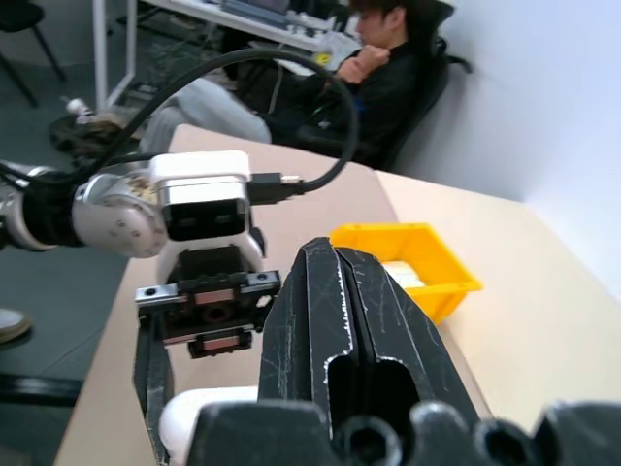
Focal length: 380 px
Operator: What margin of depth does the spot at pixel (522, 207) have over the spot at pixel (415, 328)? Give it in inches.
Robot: 32in
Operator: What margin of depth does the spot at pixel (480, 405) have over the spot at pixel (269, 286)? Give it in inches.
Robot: 8in
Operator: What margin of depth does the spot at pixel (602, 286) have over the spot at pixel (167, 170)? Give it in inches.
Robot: 20in
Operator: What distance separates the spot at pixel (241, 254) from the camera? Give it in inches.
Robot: 8in
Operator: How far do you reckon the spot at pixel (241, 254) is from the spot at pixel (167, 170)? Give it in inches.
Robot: 2in
